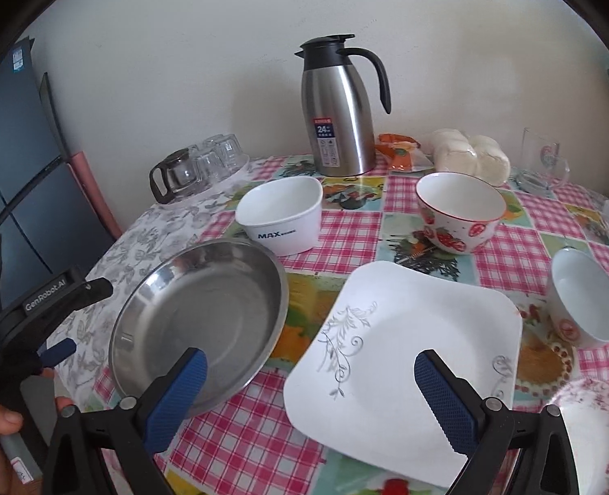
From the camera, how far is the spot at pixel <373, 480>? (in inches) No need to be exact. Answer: 4in
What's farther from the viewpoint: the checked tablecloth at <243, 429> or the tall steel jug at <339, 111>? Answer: The tall steel jug
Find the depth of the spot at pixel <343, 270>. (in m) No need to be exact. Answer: 0.28m
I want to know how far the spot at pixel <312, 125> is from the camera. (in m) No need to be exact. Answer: 0.42m
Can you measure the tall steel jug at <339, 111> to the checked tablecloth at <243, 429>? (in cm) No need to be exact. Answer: 46cm
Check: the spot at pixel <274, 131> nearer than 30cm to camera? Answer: No
